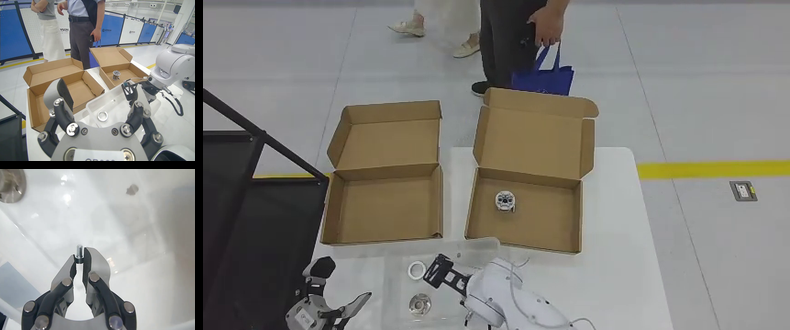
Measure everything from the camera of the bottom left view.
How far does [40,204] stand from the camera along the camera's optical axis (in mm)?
134

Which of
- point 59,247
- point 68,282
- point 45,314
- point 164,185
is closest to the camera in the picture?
point 45,314

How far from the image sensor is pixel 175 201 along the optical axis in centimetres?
13.5

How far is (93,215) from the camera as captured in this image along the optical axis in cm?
14.3

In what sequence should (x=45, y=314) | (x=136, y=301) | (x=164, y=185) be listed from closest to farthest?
1. (x=45, y=314)
2. (x=164, y=185)
3. (x=136, y=301)

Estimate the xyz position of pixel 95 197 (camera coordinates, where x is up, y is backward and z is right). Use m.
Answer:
(0.069, -0.132, -0.004)

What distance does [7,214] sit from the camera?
5.45 inches

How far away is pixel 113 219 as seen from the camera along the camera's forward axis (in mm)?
145

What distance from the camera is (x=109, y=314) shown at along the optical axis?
6.2 centimetres

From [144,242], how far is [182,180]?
0.09m

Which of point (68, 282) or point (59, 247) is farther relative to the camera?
point (59, 247)

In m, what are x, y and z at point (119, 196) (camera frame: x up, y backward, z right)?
(0.068, -0.131, 0.028)

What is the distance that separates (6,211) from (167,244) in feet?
0.85

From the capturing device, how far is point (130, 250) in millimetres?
166

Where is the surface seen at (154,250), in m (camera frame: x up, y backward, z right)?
(-0.003, -0.164, 0.087)

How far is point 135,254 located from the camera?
0.555 ft

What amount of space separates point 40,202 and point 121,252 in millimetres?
147

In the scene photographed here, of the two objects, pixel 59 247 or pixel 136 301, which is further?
pixel 136 301

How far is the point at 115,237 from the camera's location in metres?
0.16

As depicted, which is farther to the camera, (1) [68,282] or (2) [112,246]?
(2) [112,246]

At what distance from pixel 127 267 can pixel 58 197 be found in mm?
157

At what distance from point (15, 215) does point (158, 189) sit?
211 millimetres

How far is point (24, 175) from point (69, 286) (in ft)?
0.51
